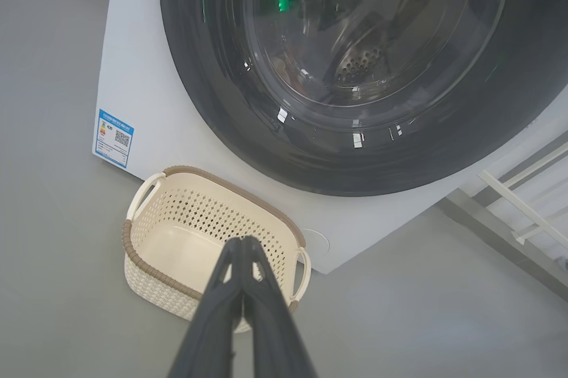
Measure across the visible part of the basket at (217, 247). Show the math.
Real span ≈ 22.4 cm
Edge pixels: (183, 317), (246, 191)
Span in pixels = √((246 − 183)² + (317 − 191)²) = 141 px
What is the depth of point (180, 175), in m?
0.450
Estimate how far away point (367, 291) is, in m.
0.654
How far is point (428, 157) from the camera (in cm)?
35.8
